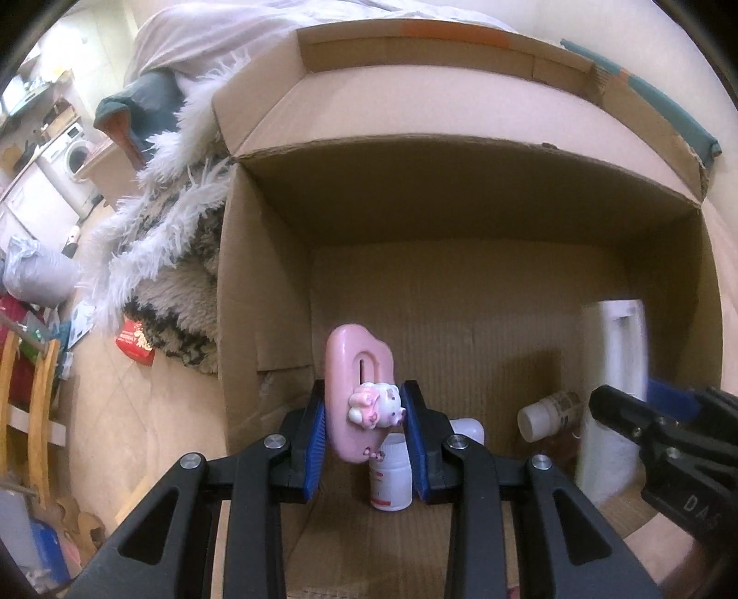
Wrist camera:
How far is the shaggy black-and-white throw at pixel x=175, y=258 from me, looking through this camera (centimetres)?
The depth is 15.5 cm.

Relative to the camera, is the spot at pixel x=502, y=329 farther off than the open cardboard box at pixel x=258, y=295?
Yes.

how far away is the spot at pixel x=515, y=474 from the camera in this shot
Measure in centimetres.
6.2 cm from the camera.

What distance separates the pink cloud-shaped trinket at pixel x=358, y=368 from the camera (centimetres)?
10.4 cm from the camera.

